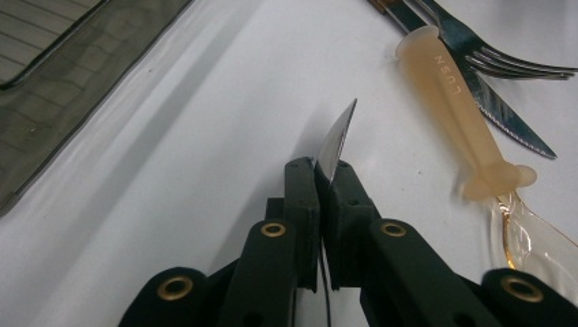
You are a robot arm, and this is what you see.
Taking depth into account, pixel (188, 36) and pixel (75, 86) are 2.3 in apart.
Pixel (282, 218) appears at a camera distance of 3.2 in.
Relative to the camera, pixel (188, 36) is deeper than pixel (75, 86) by 1.4 in.
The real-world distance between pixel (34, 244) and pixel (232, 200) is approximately 2.7 in.
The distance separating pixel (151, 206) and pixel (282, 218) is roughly 2.2 in.
